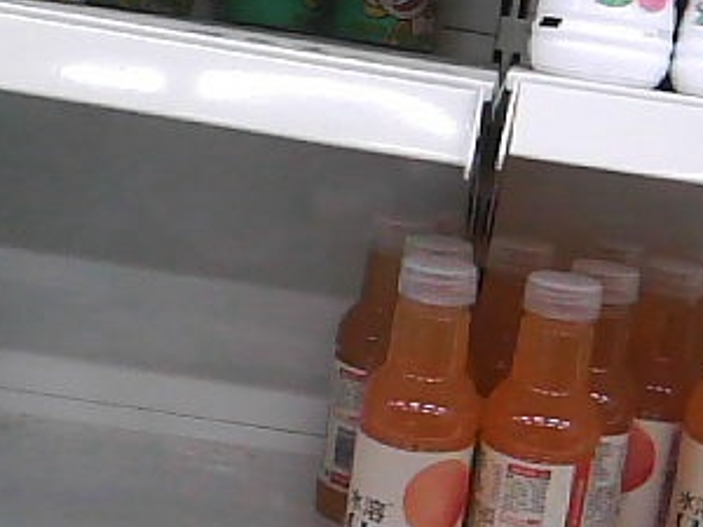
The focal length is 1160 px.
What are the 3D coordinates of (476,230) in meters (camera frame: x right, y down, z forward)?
(0.084, -0.022, 0.787)

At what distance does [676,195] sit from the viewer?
0.78 meters

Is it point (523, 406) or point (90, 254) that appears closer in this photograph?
point (523, 406)

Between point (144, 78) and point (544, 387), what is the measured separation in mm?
260

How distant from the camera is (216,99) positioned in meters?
0.45

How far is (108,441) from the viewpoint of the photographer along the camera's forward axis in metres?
0.82

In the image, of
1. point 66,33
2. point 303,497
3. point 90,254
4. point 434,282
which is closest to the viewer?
point 66,33

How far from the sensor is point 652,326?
0.69 meters

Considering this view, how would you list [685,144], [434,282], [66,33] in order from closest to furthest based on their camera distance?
[685,144] → [66,33] → [434,282]

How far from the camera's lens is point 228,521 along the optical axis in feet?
2.35

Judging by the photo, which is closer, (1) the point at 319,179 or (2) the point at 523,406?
(2) the point at 523,406

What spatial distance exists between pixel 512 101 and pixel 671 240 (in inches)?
15.70

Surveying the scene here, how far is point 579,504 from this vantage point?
59.5 centimetres

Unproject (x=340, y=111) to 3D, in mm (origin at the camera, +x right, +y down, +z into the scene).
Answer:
(-4, -56, 441)

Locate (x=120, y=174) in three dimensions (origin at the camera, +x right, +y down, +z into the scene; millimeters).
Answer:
(-156, -60, 826)

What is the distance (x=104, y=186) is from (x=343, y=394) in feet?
0.78

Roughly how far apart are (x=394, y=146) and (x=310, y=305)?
1.302ft

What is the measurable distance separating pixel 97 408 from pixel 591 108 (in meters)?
0.53

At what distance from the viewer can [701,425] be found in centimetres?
64.8

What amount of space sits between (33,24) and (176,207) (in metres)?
0.38

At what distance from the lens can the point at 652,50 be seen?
50.5 centimetres

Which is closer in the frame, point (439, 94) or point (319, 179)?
point (439, 94)

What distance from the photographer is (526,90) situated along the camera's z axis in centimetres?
42.5
